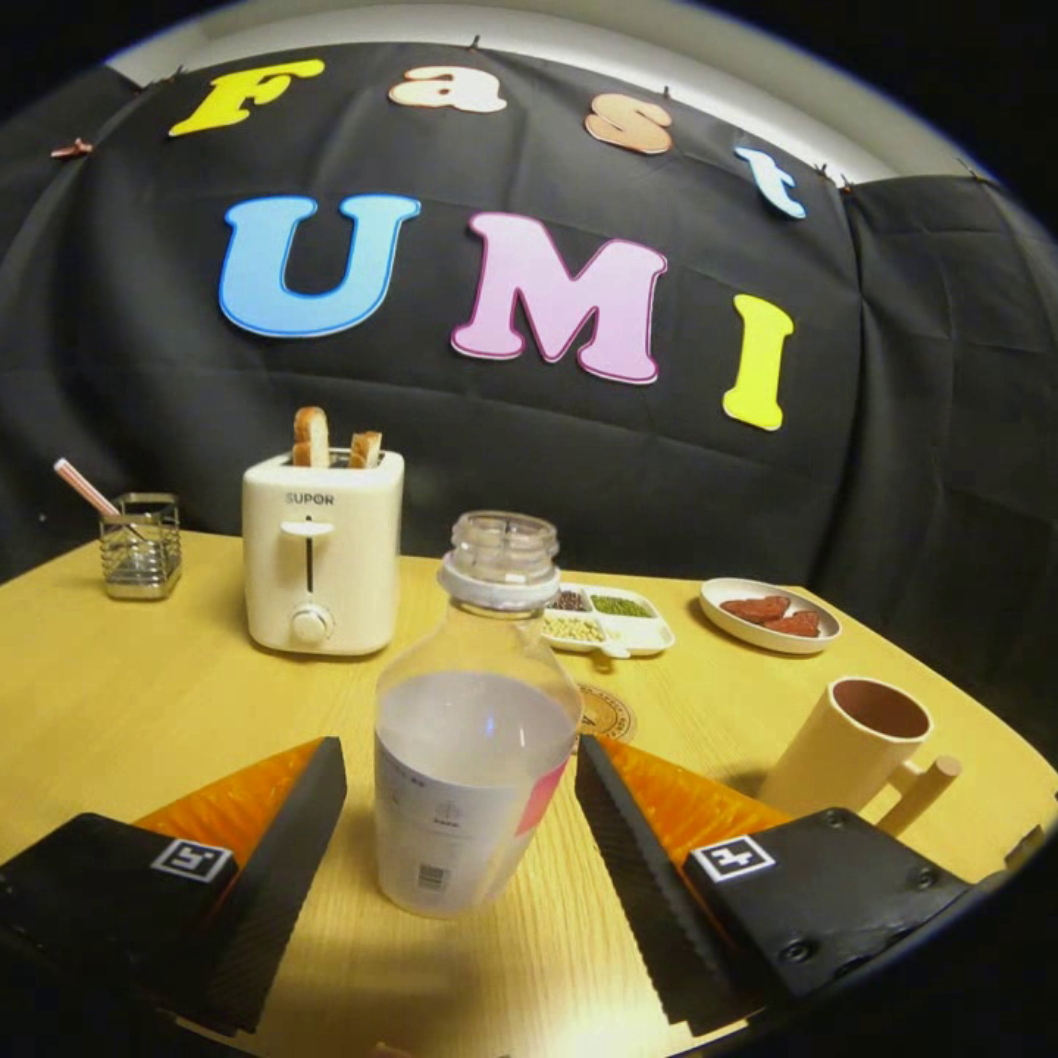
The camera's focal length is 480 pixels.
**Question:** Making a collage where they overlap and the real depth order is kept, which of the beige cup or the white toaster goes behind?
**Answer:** The white toaster

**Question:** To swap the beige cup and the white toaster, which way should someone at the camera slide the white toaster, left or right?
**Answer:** Right

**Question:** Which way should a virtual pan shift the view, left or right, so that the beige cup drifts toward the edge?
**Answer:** Left

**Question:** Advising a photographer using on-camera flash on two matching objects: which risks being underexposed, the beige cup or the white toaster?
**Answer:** The white toaster

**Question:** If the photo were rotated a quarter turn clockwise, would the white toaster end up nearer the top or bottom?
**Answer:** Top

